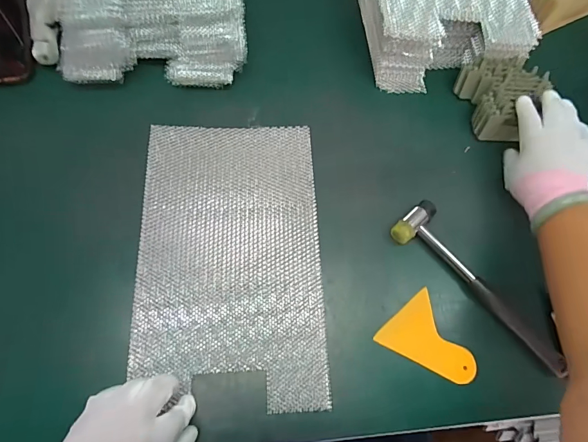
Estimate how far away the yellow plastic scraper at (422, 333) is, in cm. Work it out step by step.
Endpoints: (399, 309), (469, 383)
Actual size ≈ 11.2 cm
Size in pixels = √((469 − 399)² + (383 − 309)²) = 102 px
Focal length ≈ 360 px
Distance = focal length × actual size ÷ size in pixels = 360 × 11.2 ÷ 102 = 39.5 cm
